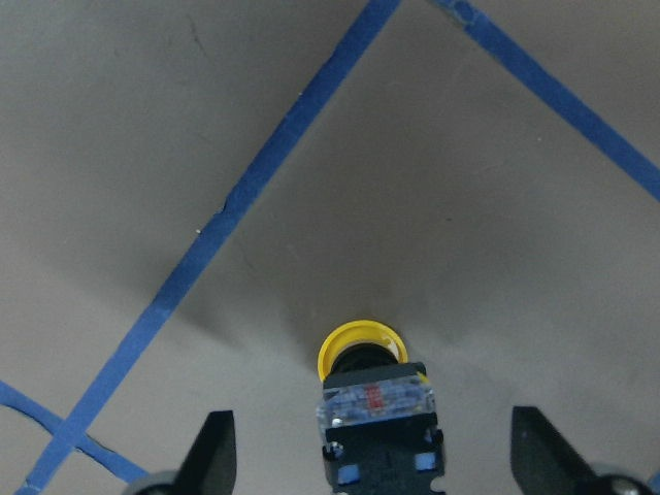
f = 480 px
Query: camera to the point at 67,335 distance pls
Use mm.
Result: 202 mm
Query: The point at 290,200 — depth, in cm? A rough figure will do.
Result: 20 cm
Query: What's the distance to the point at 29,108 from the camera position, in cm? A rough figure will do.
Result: 19 cm
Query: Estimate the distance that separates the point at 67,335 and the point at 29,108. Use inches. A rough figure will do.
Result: 4 in
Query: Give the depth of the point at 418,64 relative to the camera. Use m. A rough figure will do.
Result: 0.19 m
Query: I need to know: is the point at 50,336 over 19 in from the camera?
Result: No
